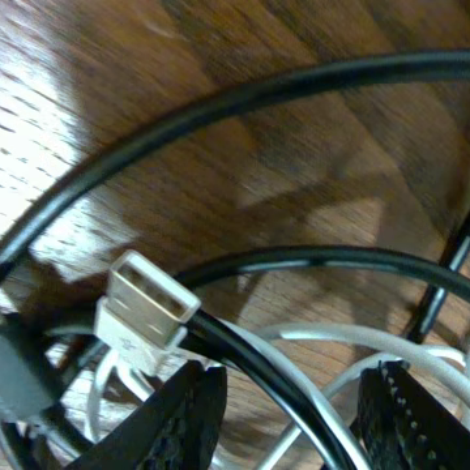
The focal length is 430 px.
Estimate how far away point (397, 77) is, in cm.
7.8
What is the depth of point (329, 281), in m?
0.10
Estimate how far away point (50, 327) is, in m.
0.09
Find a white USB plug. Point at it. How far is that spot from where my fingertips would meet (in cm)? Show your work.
Where the fingertips would meet: pixel (289, 385), depth ≈ 9.5 cm
White USB plug: pixel (149, 306), depth ≈ 7.6 cm
Forward = object depth - fingertip depth = 7.6 - 9.5 = -1.9 cm
Right of the fingertips ≈ -2.5 cm
Down from the fingertips ≈ -2.1 cm
Distance = sqrt(forward^2 + right^2 + down^2) = sqrt((-1.9)^2 + (-2.5)^2 + (-2.1)^2) = 3.8 cm
